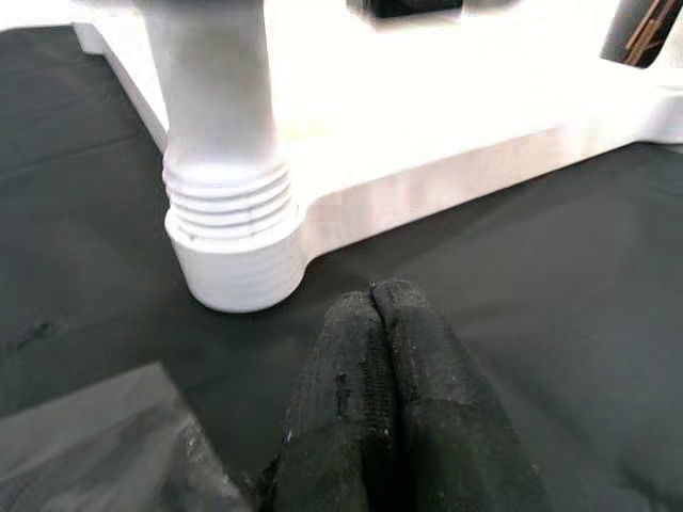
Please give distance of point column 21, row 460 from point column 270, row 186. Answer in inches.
4.2 in
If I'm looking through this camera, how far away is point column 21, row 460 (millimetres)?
The camera is 119 mm from point column 21, row 460.
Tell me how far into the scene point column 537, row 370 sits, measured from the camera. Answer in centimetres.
Around 15.9 cm.
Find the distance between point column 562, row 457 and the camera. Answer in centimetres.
13.4 cm.
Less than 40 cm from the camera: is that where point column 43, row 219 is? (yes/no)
yes
